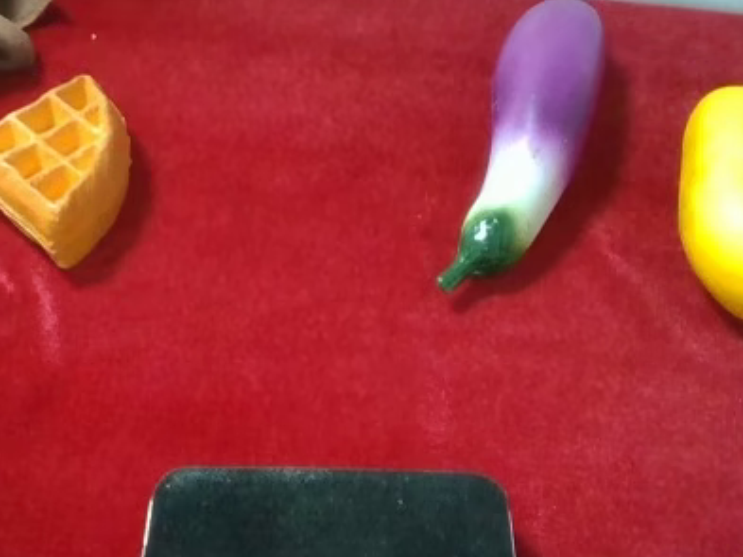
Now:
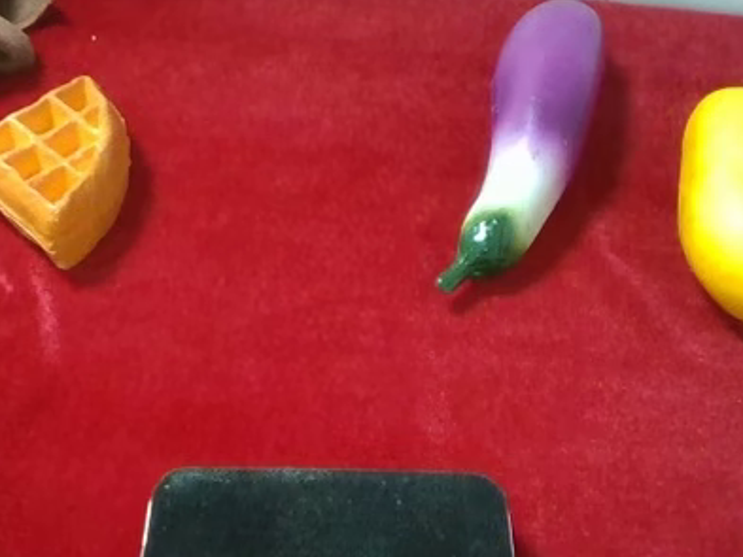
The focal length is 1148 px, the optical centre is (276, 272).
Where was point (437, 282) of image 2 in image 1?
[438, 281]
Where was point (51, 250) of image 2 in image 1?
[52, 249]
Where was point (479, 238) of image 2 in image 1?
[479, 237]
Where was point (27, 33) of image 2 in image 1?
[27, 31]
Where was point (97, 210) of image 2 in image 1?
[97, 209]
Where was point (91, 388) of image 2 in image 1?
[92, 387]
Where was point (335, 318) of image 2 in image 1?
[336, 317]
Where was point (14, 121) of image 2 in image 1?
[14, 120]
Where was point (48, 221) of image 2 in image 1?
[48, 221]
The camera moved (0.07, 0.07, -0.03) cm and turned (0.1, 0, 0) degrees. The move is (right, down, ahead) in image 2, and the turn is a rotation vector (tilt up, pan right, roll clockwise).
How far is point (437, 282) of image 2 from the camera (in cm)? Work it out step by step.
In image 1: (438, 281)
Lens distortion: small
Corrected for the turn = (438, 281) rotated by (-0.1, 0, 0) degrees = (438, 283)
Disparity in x = 438 - 437 = 1 px, too small to triangulate
Depth by eye ~ 50.8 cm
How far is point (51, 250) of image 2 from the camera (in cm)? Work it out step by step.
In image 1: (52, 249)
Lens distortion: small
Corrected for the turn = (52, 249) rotated by (-0.1, 0, 0) degrees = (52, 251)
Disparity in x = 52 - 51 = 1 px, too small to triangulate
Depth by eye ~ 50.8 cm
